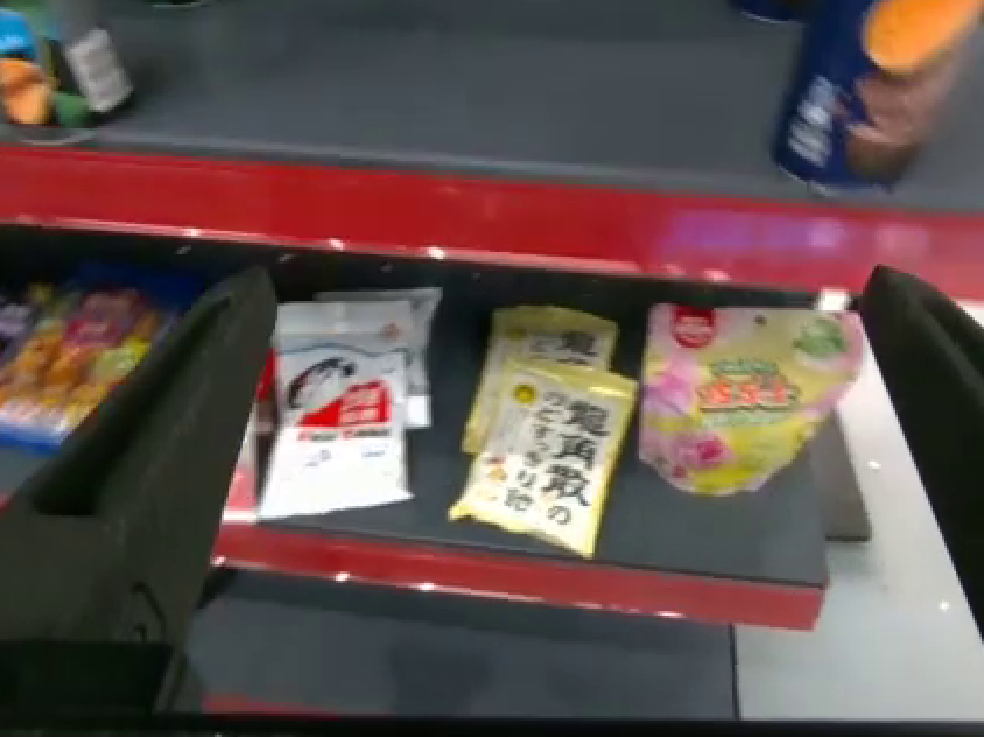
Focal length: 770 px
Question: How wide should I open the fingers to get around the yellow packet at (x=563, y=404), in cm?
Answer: I'd put it at 12.0 centimeters.

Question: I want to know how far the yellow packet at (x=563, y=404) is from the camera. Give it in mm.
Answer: Around 764 millimeters.

